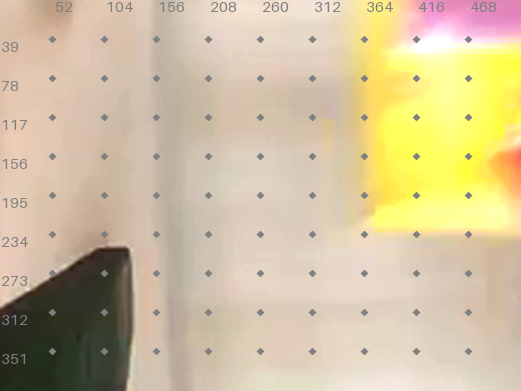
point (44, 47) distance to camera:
33.5 cm
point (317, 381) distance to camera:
26.9 cm
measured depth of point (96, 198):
33.2 cm
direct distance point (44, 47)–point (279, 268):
13.5 cm
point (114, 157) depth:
33.0 cm
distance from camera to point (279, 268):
27.1 cm
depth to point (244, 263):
27.3 cm
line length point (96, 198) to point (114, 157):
1.7 cm
